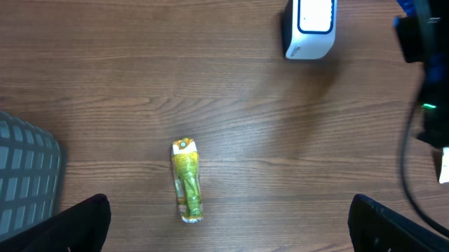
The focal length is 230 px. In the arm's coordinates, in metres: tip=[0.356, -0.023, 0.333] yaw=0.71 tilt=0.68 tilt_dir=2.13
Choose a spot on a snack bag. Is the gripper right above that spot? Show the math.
Snack bag: pixel (184, 153)
Spot straight below the gripper: (202, 183)
Gap right in the picture ≈ -0.032 m
Gap up in the picture ≈ 0.049 m
Picture right, in the arm's axes = (cos(yaw), sin(yaw)) = (cos(0.71), sin(0.71)) = (0.758, 0.652)
Picture up, in the arm's axes = (-sin(yaw), cos(yaw)) = (-0.652, 0.758)
Move = gap right * picture right + gap up * picture up = -0.032 * (0.758, 0.652) + 0.049 * (-0.652, 0.758) = (-0.056, 0.016) m
Goal = tip + move = (0.356, -0.023) + (-0.056, 0.016) = (0.300, -0.007) m
Length of the move = sqrt((-0.056)^2 + 0.016^2) = 0.058 m
Lined up (within 0.02 m)? 0.058 >= 0.02, so no
